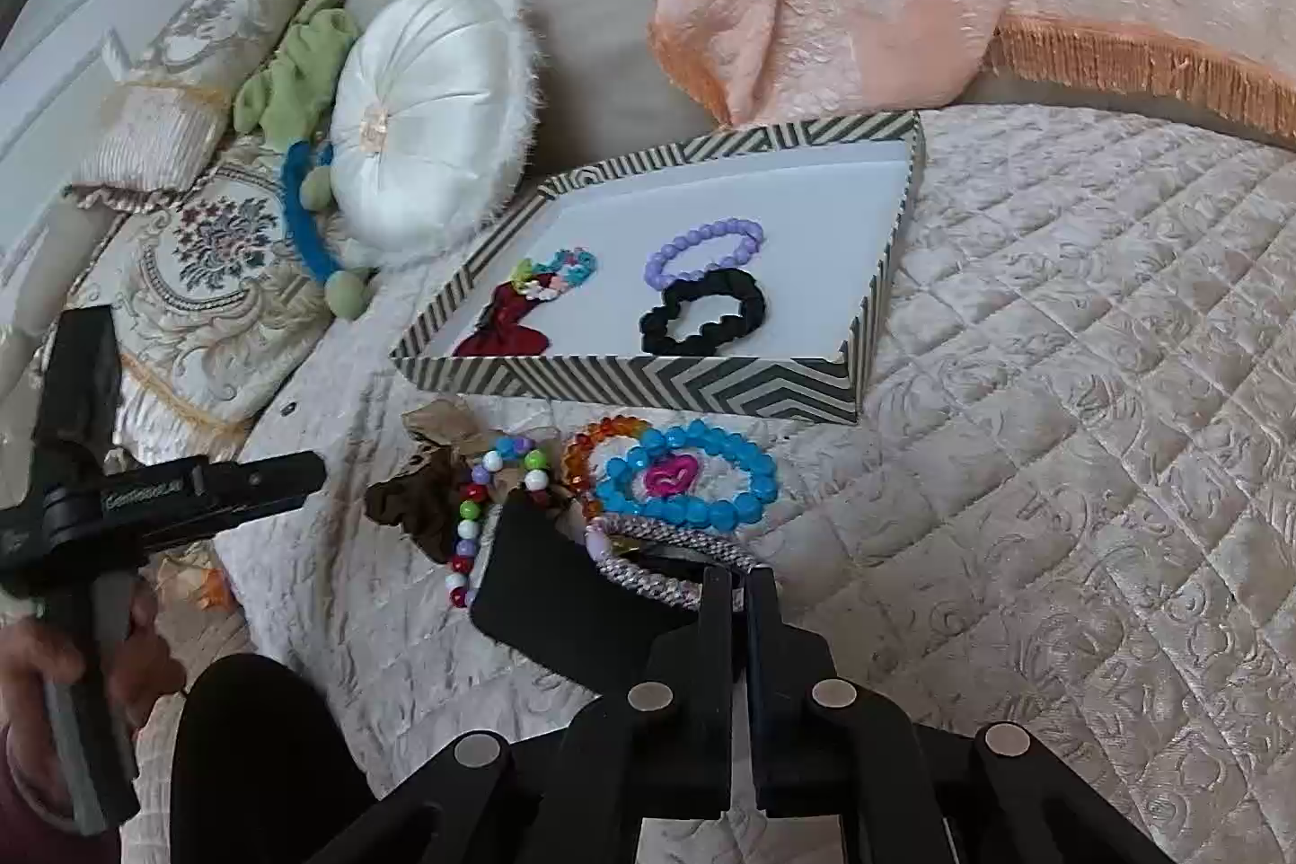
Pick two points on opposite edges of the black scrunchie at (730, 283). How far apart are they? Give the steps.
True size ≈ 6.3 cm
Opposite edges: (641, 332), (763, 298)
Size in the image = √((763 − 641)² + (332 − 298)²) = 127 px
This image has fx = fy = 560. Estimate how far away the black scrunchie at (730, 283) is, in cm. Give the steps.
Distance from the camera = focal length × true size / size in the image = 560 × 6.3 / 127 = 27.8 cm
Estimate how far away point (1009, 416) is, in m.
0.19
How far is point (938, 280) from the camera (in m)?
0.25
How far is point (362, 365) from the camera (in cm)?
46.2
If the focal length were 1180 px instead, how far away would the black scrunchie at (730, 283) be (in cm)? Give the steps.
Distance from the camera = focal length × true size / size in the image = 1180 × 6.3 / 127 = 58.5 cm
